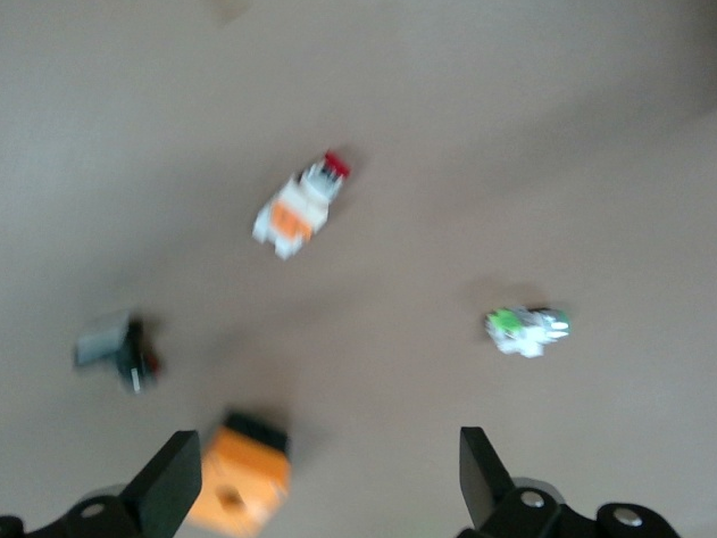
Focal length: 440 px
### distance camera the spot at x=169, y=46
29.2 centimetres

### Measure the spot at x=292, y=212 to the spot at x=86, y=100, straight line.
15.9 centimetres

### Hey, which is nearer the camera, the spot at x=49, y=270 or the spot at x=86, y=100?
The spot at x=86, y=100

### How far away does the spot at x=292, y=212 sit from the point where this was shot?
31.8 centimetres

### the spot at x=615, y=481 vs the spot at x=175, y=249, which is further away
The spot at x=615, y=481

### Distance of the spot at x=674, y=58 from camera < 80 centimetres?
Yes

